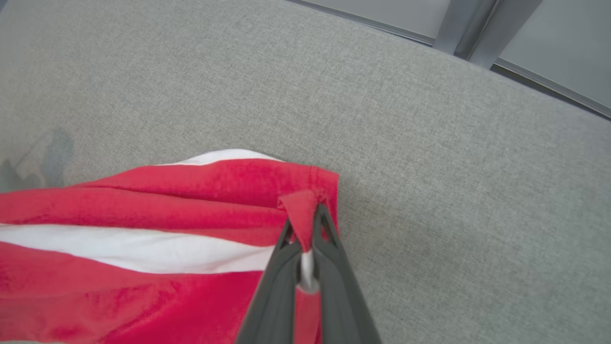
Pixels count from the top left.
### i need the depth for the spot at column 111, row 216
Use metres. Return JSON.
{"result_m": 0.156}

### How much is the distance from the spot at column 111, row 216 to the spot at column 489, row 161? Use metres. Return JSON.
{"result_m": 0.261}

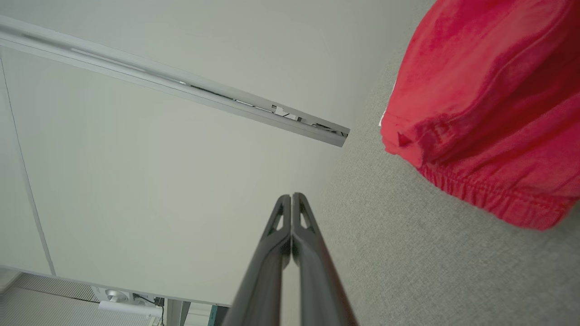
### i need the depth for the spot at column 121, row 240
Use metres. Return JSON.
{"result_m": 0.853}

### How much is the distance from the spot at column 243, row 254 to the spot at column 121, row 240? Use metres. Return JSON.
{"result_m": 0.480}

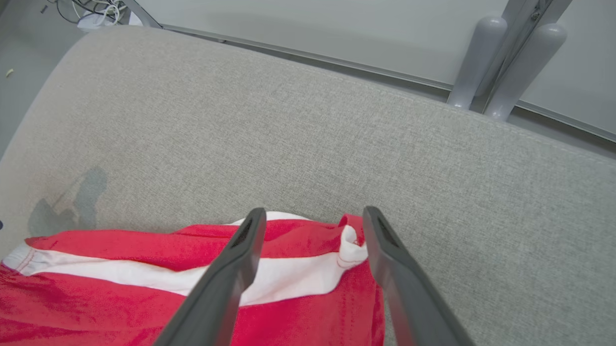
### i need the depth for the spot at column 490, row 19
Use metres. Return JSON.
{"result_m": 0.323}

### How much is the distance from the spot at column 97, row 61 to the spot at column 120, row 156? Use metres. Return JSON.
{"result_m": 0.203}

